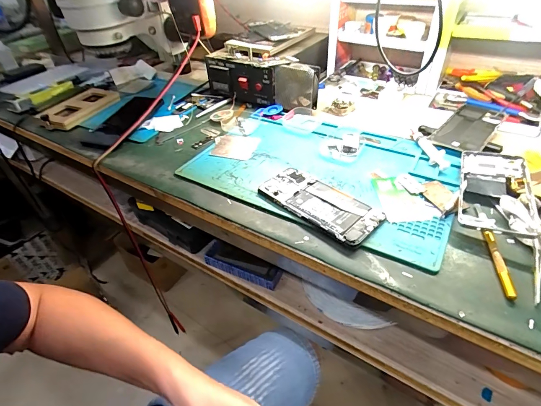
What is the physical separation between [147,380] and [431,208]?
38.2cm

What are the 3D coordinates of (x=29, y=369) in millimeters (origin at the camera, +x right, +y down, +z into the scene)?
(-773, 533, 1017)

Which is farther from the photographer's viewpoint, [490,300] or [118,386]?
[118,386]

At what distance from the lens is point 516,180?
15.91 inches

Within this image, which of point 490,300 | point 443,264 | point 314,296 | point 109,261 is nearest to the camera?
point 490,300

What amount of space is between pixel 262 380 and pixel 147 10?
740mm

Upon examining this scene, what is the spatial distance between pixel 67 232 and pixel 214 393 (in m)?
1.166

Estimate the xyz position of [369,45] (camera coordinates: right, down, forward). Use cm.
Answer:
(23.0, -36.6, 73.4)

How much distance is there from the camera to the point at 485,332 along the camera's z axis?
28.3 centimetres

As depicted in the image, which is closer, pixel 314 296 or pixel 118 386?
pixel 314 296

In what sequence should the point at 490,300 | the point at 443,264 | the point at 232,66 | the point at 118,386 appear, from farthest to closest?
the point at 118,386 > the point at 232,66 > the point at 443,264 > the point at 490,300

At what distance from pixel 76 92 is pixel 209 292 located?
0.782m

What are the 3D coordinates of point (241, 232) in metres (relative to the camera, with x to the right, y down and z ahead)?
(-0.038, 0.038, 0.406)

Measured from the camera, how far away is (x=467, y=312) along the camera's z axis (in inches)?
11.61

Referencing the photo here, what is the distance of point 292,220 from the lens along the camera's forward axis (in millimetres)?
396

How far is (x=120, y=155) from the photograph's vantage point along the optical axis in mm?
536

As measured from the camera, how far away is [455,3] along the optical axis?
524 mm

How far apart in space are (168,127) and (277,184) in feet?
0.979

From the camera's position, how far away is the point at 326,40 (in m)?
0.689

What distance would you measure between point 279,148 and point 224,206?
6.09 inches

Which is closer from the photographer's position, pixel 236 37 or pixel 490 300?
pixel 490 300

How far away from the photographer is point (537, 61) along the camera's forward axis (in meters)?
0.638

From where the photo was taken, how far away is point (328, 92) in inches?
27.63
